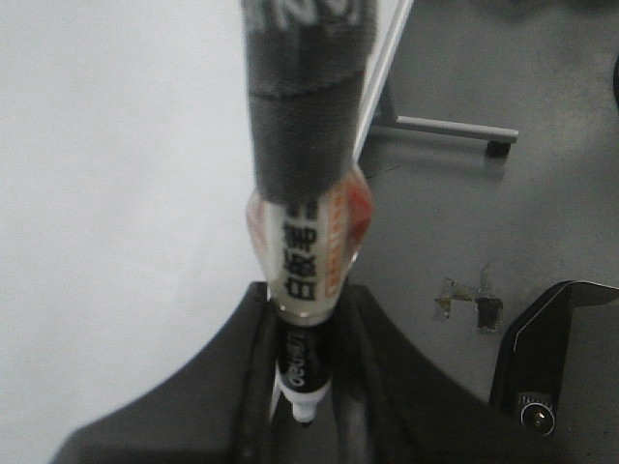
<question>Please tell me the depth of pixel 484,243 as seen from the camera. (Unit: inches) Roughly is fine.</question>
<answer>45</answer>
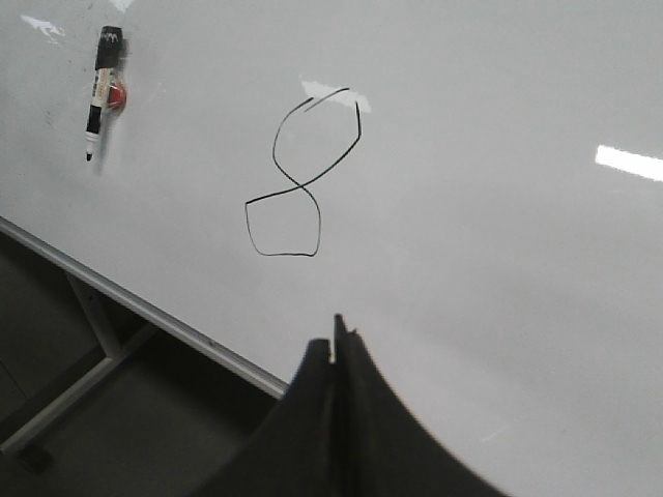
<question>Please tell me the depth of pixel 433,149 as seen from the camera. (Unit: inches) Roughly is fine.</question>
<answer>15</answer>
